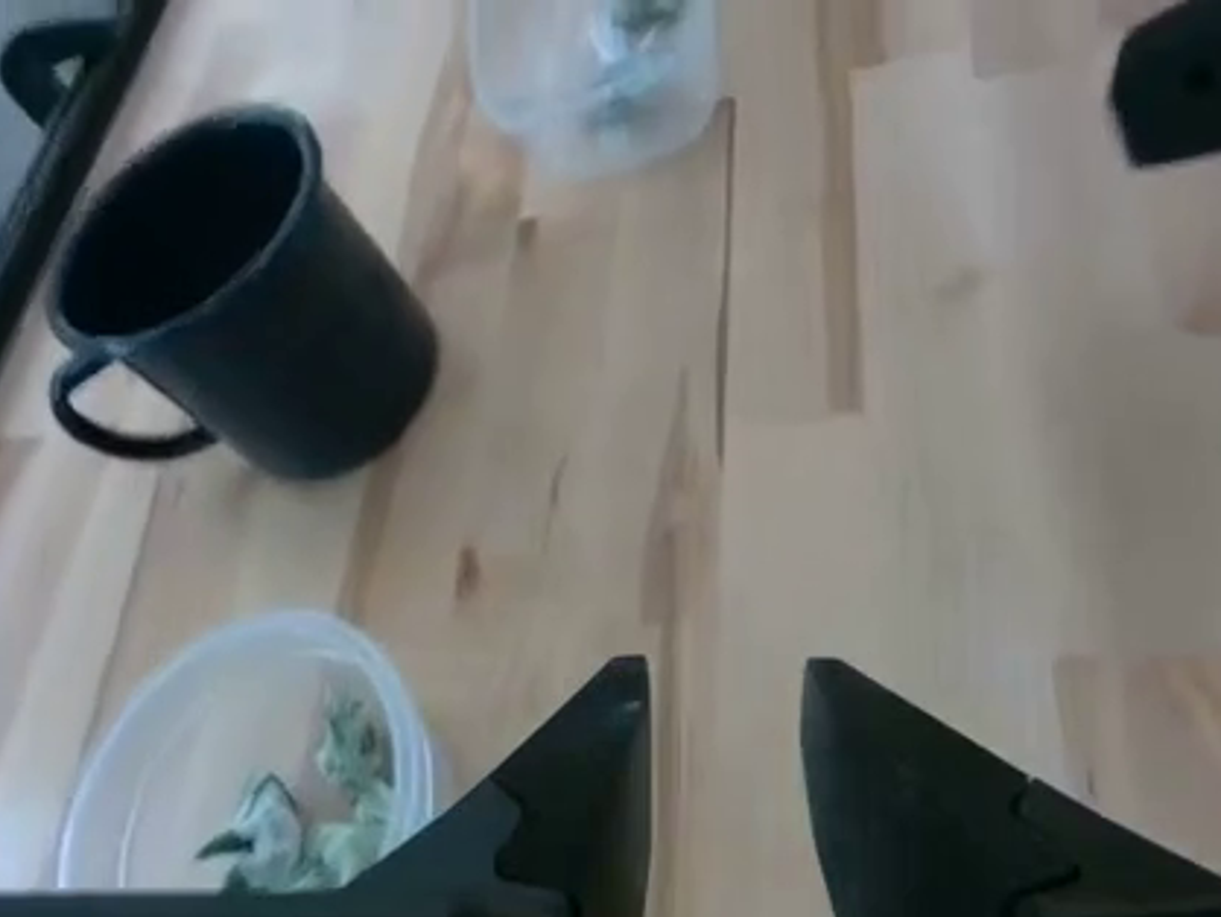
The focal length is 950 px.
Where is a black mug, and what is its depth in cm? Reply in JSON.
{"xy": [255, 287], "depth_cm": 27.2}
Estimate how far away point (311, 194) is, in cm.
28.2
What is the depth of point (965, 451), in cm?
27.1
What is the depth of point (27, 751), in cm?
33.4
